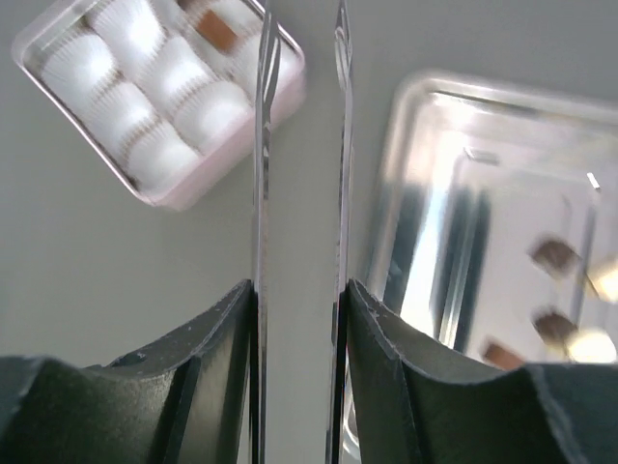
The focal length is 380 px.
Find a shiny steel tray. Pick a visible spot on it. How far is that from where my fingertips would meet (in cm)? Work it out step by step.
Where the fingertips would meet: pixel (299, 286), depth: about 14.9 cm
Shiny steel tray: pixel (496, 169), depth: about 34.9 cm
Ahead = object depth - fingertip depth = 34.9 - 14.9 = 20.0 cm
Right of the fingertips: about 17.8 cm
Down from the fingertips: about -8.1 cm
Total distance = sqrt(ahead^2 + right^2 + down^2) = sqrt(20.0^2 + 17.8^2 + (-8.1)^2) = 28.0 cm
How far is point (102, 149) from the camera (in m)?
0.32
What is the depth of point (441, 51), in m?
0.36
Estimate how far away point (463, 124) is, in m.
0.35
